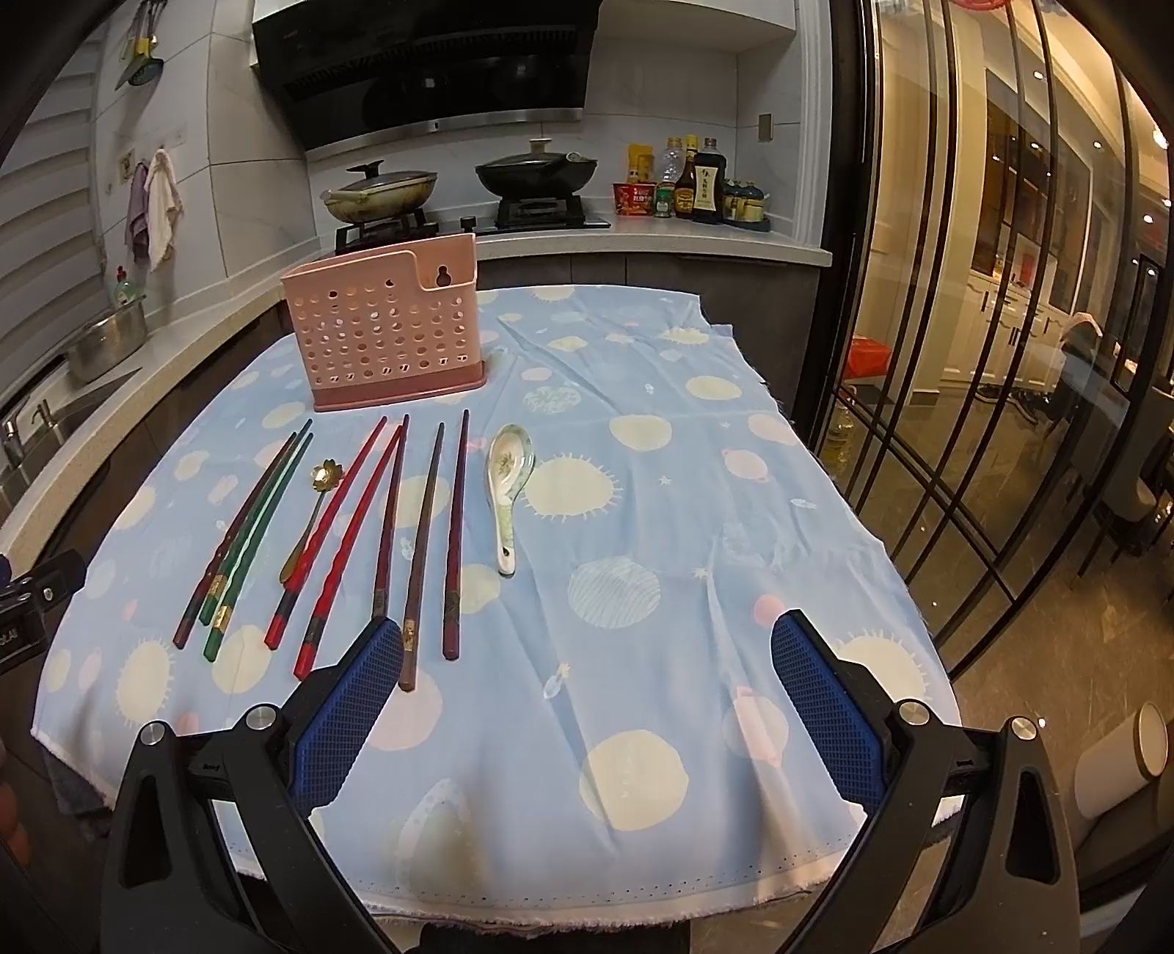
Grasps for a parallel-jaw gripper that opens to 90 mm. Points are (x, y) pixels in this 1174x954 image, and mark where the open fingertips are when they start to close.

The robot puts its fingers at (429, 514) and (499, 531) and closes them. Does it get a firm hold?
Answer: No

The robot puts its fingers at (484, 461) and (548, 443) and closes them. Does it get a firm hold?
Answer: No

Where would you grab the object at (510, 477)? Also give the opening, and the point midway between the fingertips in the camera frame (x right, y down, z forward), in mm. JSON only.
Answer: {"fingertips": [[486, 445], [548, 458]], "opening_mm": 51, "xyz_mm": [-53, -30, 327]}

